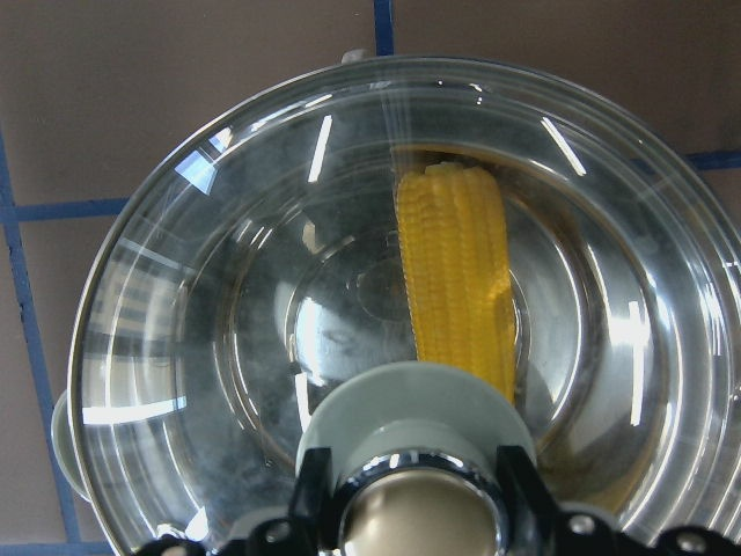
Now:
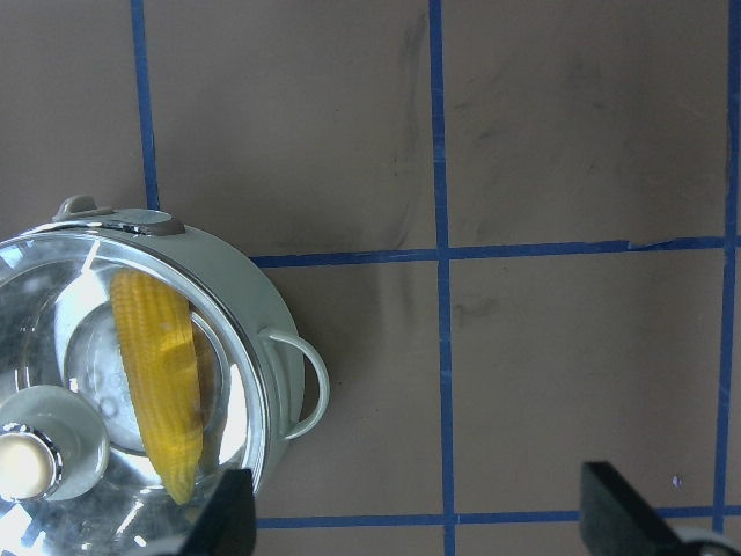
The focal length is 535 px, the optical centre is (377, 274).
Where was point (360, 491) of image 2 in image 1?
hidden
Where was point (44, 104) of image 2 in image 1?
out of view
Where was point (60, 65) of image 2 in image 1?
out of view
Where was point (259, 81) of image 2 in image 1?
out of view
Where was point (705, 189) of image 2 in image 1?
out of view
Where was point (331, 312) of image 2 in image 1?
hidden
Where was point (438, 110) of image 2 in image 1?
out of view
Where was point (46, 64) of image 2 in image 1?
out of view
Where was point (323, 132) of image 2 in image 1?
out of view
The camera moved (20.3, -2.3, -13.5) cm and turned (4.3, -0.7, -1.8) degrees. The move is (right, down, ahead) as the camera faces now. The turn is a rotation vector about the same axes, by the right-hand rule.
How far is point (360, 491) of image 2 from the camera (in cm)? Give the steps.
Match in image 1: hidden, so can't triangulate
Depth by eye ~ 47.8 cm
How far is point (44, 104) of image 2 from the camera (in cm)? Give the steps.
Match in image 1: out of view, so can't triangulate
Depth by eye ~ 44.5 cm
